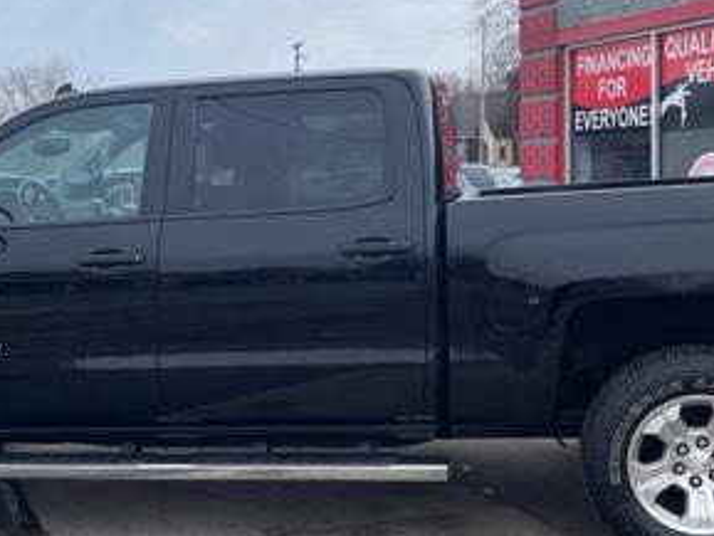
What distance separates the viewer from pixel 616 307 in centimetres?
524

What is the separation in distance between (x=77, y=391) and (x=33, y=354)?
24 cm

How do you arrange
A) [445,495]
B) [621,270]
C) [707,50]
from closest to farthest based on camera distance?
[621,270] → [445,495] → [707,50]

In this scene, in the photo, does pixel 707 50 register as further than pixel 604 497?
Yes

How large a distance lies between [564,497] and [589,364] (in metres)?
0.97

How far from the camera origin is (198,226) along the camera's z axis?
5209 millimetres

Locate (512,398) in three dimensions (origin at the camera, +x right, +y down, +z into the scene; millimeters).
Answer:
(629, 533, 5154)

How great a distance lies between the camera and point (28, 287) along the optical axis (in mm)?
5187

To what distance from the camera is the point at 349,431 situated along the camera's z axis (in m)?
5.25

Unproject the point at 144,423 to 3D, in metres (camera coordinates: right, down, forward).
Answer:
(-0.90, 0.66, 5.25)

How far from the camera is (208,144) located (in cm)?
535

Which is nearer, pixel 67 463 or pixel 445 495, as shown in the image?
pixel 67 463

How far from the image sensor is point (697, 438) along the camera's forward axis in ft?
16.5

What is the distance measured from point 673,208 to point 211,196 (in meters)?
1.87

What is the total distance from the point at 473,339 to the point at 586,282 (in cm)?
50

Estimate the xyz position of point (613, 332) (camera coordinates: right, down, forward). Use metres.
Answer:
(1.08, 0.27, 5.38)

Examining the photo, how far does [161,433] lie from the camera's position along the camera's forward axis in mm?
5286

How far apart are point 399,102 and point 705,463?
1905 millimetres

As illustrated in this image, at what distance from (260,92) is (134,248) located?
0.87 metres

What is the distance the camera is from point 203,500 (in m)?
6.10

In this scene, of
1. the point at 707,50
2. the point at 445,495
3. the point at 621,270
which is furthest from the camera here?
the point at 707,50

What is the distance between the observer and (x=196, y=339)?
5167mm
